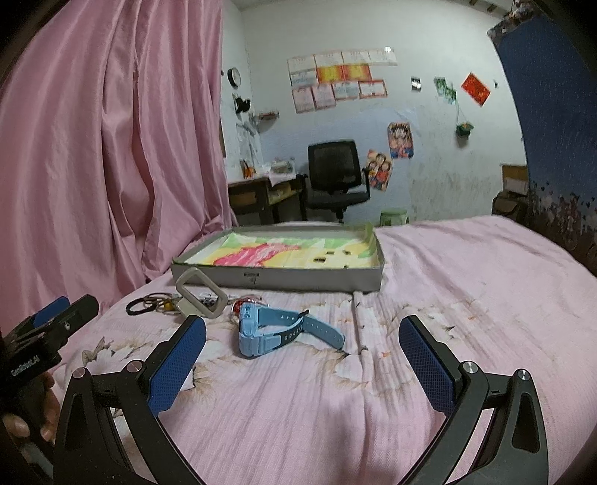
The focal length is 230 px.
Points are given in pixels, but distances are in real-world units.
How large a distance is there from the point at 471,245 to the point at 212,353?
49.0cm

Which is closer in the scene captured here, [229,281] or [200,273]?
[200,273]

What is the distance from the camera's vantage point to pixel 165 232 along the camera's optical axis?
2.575 feet

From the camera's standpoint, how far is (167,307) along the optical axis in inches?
10.22

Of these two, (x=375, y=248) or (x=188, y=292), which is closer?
(x=188, y=292)

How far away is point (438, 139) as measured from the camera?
180.2 cm

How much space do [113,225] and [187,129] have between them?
2.127 feet

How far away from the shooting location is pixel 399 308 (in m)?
0.234

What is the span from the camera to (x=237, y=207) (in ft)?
3.905

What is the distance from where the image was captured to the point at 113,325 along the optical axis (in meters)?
0.212

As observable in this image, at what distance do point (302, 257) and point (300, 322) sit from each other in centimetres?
22.2

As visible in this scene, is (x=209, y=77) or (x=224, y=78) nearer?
(x=209, y=77)

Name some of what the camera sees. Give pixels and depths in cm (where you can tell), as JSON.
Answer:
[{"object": "blue watch", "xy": [269, 329]}, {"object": "pink floral bedspread", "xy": [428, 284], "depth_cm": 27.5}]

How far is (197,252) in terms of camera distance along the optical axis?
441 millimetres

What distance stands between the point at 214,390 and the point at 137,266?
584 millimetres

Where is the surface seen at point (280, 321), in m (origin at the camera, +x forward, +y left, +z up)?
(0.233, 0.020, -0.073)

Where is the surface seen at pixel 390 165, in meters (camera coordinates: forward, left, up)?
(2.008, -0.880, 0.836)

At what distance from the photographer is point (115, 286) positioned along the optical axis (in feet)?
1.495
